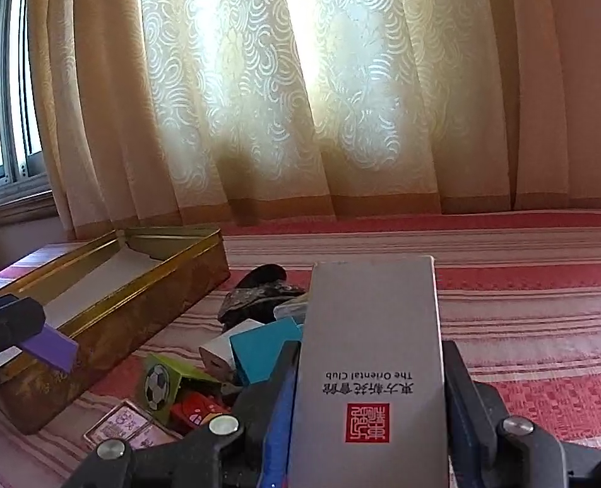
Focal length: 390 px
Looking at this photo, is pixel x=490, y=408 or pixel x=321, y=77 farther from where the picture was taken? pixel x=321, y=77
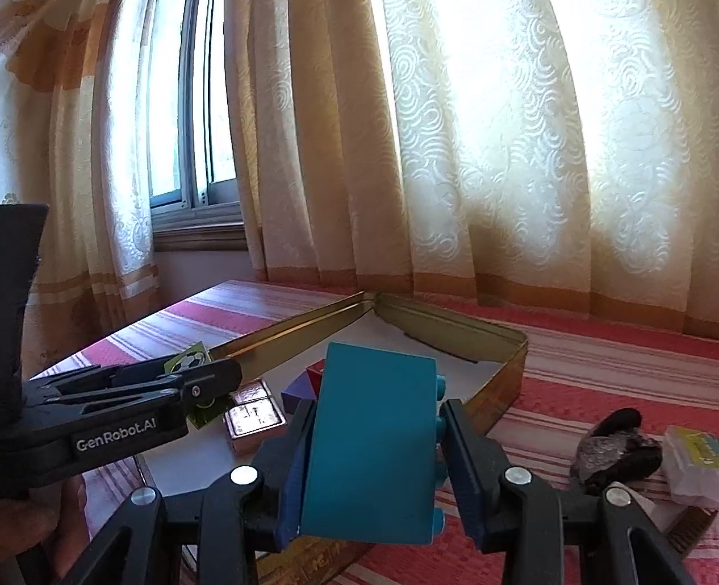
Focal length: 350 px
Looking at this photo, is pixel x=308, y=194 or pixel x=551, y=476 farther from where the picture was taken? pixel x=308, y=194
